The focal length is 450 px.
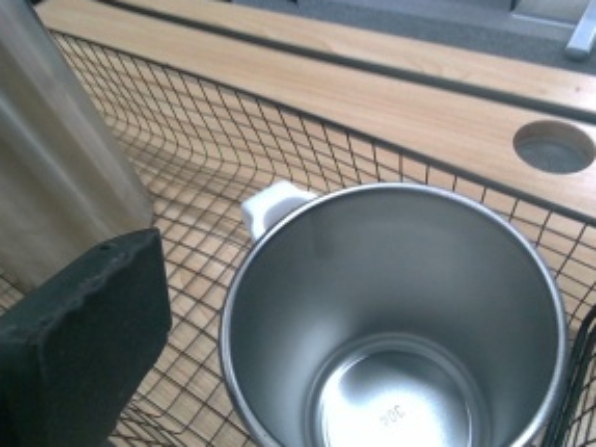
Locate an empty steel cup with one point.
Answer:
[393,321]

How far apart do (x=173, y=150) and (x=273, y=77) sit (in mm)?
103

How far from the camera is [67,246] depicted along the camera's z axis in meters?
0.249

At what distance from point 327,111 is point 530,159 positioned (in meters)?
0.146

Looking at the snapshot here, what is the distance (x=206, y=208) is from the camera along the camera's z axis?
0.288 m

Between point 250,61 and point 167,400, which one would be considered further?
point 250,61

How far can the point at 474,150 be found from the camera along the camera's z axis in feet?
0.930

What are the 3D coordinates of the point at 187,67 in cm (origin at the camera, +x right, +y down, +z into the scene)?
(-9.4, -13.4, 39.8)

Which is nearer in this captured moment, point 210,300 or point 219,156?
point 210,300

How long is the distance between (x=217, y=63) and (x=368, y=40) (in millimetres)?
132

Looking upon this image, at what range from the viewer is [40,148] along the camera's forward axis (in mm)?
219

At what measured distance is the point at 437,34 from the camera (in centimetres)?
155.8

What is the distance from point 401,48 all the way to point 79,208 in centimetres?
27.2

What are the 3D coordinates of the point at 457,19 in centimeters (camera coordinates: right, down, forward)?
(58.8, -75.1, 159.6)

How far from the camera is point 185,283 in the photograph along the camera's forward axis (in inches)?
10.09

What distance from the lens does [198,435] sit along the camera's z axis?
20.5 centimetres

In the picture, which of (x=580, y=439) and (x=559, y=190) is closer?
(x=580, y=439)

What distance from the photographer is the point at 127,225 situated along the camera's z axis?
0.269 m
